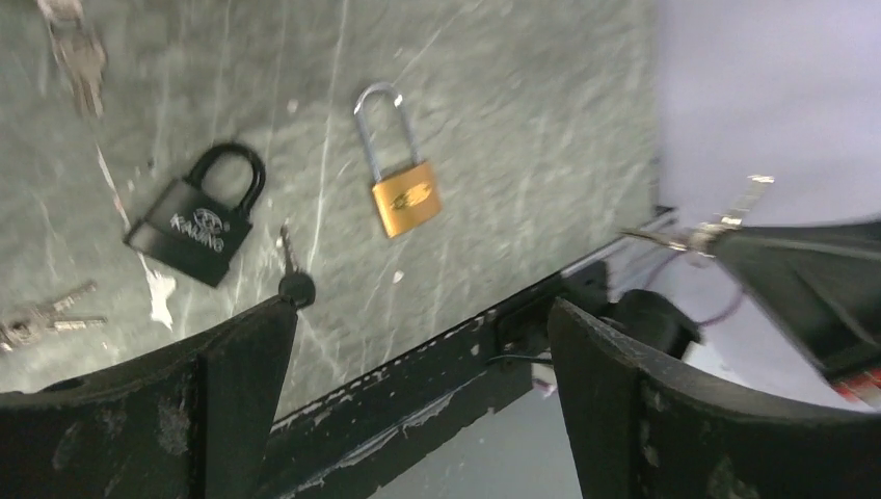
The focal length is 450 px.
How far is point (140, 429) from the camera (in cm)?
7.2
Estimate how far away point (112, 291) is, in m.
0.266
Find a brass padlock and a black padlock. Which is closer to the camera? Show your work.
Brass padlock: pixel (405, 191), depth ≈ 36.3 cm
Black padlock: pixel (191, 233), depth ≈ 26.2 cm
Depths: 26.2 < 36.3
Closer to the camera: black padlock
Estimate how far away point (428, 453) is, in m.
0.447
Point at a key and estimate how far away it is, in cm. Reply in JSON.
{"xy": [298, 285], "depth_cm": 33.2}
